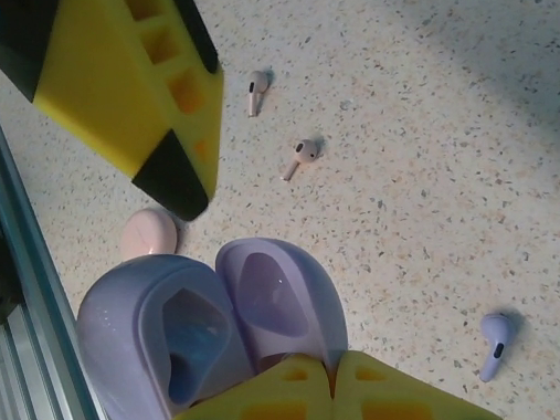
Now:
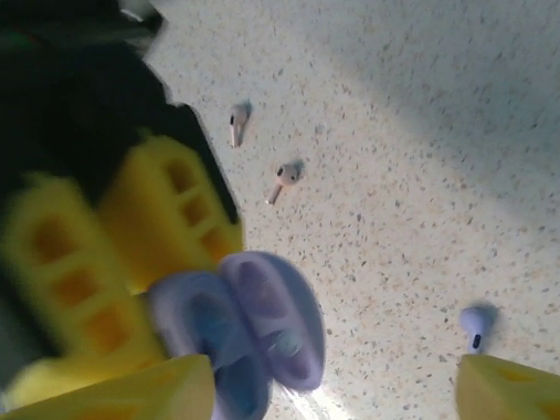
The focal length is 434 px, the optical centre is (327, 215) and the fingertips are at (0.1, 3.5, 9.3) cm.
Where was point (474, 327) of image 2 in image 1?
[497, 335]
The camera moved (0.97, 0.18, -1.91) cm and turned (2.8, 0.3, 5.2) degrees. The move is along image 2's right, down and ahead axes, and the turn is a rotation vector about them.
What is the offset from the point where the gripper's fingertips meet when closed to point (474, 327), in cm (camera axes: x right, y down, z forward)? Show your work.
Same point in image 1: (497, 335)
Lens distortion: small
Corrected for the turn = (497, 335) rotated by (-2.8, -0.3, -5.2) degrees = (508, 342)
Parallax in x = 508 − 474 = 34 px
Pixels from centre = 508 − 327 = 181 px
Depth = (focal length × move right − pixels from centre × move ahead) / parallax = (434 × 0.97 − 181 × (-1.91)) / 34 = (420.98 − (-345.71)) / 34 = 766.69 / 34 = 22.5 cm
Right of the camera = (x − centre x) × depth / focal length = (474 − 327) × 22.5 / 434 = 7.6 cm
Down from the camera = (y − centre y) × depth / focal length = (327 − 215) × 22.5 / 434 = 5.8 cm
Offset = (right, down, depth) − fingertips = (7.6, 5.8, 22.5) − (0.1, 3.5, 9.3) = (7.5, 2.3, 13.2) cm
Is that point where the fingertips would close? no
